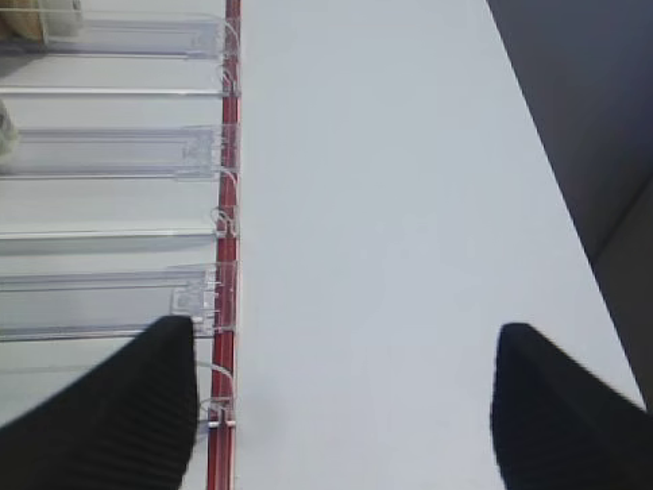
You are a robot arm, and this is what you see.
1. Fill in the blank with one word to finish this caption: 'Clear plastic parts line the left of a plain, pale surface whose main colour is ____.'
White
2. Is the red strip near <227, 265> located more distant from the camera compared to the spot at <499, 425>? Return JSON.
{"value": true}
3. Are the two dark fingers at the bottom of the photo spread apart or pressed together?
Spread apart (open)
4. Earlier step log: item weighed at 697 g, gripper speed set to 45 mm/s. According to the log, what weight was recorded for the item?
The item's recorded weight was 697 g.
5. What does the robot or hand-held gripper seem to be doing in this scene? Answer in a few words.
Moving near a clear rack, perhaps reaching
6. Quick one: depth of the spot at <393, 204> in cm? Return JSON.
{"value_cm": 38}
